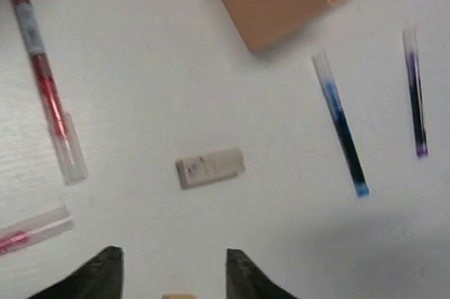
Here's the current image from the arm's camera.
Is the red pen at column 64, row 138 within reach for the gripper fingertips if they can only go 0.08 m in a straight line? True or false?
False.

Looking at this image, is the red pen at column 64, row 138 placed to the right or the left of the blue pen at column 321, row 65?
left

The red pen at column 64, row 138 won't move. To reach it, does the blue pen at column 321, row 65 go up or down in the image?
down

